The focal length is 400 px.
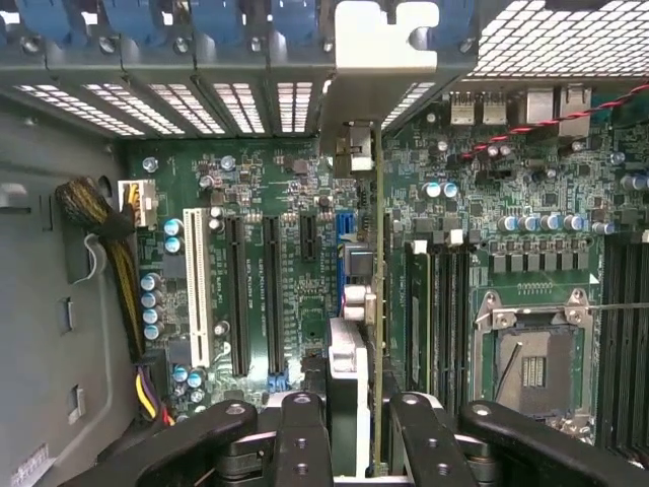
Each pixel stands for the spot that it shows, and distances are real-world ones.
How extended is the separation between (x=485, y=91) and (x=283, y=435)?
19.7 cm

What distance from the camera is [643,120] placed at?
0.22m

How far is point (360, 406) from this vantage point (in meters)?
0.12

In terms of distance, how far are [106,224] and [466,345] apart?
0.654ft

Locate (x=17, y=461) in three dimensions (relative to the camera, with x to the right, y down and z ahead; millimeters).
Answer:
(-103, 72, 133)

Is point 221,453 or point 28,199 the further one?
point 28,199

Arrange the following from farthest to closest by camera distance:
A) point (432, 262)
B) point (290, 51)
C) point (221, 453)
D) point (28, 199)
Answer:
point (432, 262) → point (28, 199) → point (290, 51) → point (221, 453)

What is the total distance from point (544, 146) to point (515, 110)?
0.116 feet

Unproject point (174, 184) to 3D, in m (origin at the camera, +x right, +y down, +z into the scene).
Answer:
(-0.082, -0.035, 0.219)

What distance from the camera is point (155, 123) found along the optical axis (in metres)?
0.18

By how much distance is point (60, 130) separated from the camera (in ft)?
0.53

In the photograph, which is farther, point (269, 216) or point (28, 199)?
point (269, 216)

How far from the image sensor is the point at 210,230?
221 millimetres

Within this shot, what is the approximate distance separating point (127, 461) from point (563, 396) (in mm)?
256

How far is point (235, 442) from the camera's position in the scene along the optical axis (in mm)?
94

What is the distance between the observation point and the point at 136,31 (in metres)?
0.10

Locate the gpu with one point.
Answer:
(377,303)

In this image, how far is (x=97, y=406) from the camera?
186 mm
